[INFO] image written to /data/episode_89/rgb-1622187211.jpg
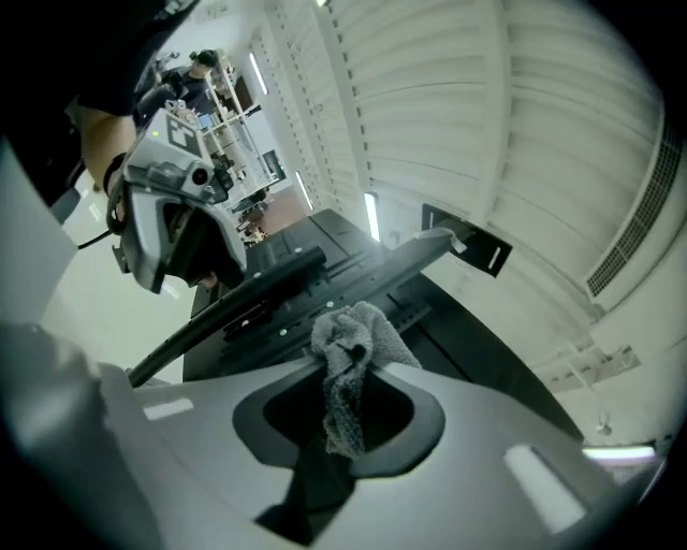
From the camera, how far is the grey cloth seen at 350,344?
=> The camera is 3.6 inches from the grey cloth seen at 350,344.
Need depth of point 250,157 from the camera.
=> I'd say 137.9 inches.
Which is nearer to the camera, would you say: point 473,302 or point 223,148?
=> The nearer one is point 473,302.
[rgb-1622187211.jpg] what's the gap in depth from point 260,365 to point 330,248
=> 11.9 inches more distance.
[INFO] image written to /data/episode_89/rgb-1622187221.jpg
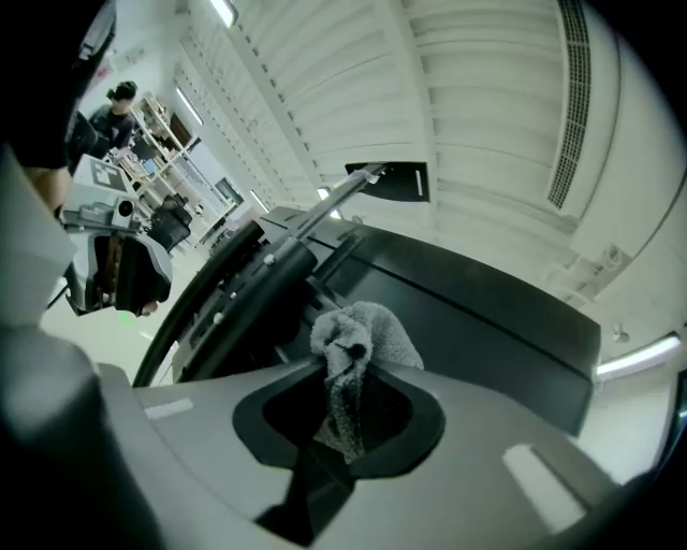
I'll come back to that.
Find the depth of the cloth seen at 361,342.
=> It's 3.6 inches away.
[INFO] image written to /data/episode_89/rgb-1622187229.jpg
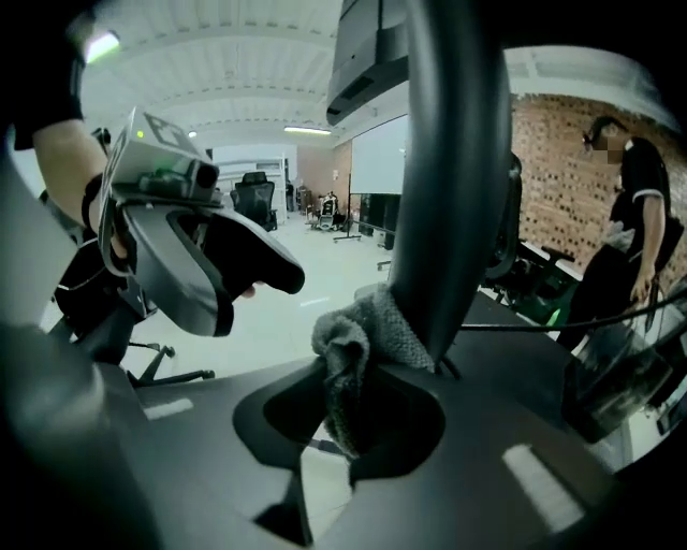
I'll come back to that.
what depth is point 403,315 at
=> 4.0 inches.
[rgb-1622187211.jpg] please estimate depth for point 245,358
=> It's 9.0 inches away.
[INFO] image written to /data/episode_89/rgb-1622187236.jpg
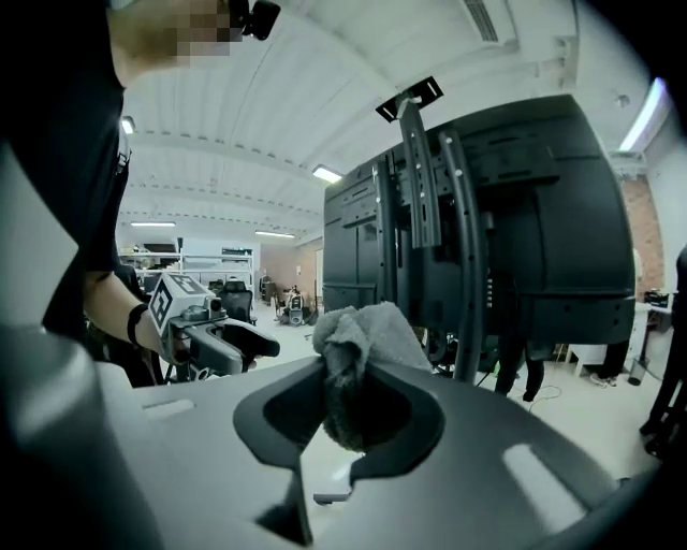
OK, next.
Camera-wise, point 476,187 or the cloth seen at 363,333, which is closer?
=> The cloth seen at 363,333 is in front.
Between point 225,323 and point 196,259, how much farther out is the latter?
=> Roughly 135.4 inches farther from the camera.
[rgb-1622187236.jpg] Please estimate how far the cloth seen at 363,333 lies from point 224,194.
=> Roughly 159.8 inches.
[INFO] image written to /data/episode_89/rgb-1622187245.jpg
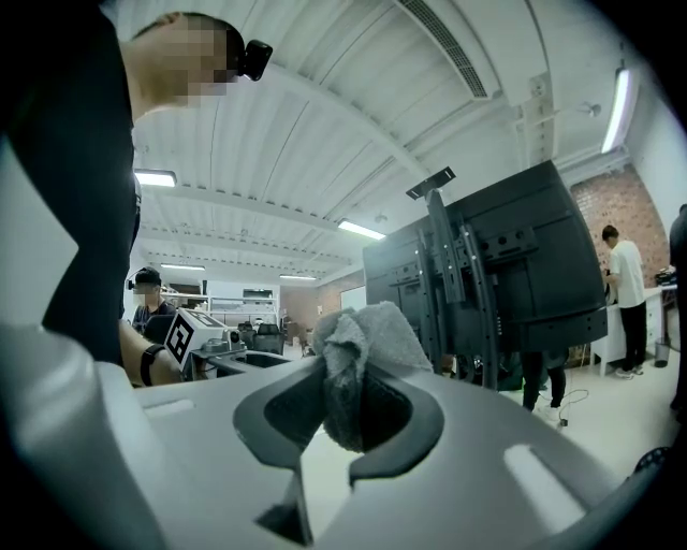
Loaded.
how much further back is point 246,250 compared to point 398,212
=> 26.2 inches behind.
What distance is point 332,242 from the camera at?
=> That's 148.4 inches.
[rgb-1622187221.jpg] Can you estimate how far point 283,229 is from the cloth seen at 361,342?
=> Roughly 21.2 inches.
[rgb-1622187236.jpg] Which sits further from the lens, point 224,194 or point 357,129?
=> Point 224,194 is the more distant one.
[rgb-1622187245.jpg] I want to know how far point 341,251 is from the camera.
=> 170.0 inches.
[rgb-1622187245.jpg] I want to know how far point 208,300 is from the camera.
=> Roughly 146.1 inches.
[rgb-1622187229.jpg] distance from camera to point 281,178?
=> Point 281,178 sits about 153.3 inches away.
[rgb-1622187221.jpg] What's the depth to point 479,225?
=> Depth: 48.0 inches.
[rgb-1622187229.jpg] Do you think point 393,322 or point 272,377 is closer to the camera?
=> It looks like point 272,377 is nearer.
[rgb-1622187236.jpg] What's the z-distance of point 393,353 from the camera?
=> Roughly 3.8 inches.
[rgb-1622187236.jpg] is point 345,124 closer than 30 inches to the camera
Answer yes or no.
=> no
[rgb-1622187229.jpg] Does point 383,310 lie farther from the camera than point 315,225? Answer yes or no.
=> no
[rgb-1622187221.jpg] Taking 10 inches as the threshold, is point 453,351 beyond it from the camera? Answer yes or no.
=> no
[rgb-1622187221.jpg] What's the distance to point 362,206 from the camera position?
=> It's roughly 88.7 inches from the lens.
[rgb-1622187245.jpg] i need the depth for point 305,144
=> The camera is 55.3 inches from point 305,144.
